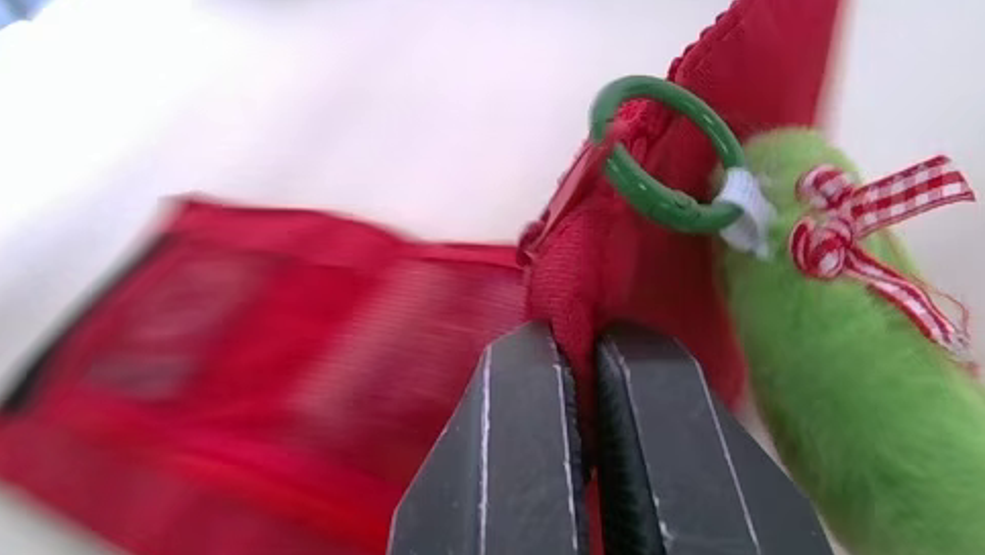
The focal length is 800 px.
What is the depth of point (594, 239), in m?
0.10
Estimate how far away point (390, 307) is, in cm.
33.8
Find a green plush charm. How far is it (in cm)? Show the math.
Location: (924, 476)
Endpoints: (764, 416), (968, 344)
Size in pixels = sqrt((968 - 764)^2 + (416 - 344)^2) = 216 px
Physical size: about 2.7 cm
Distance = focal length * physical size / size in pixels = 800 * 2.7 / 216 = 10.0 cm
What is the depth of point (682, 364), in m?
0.08
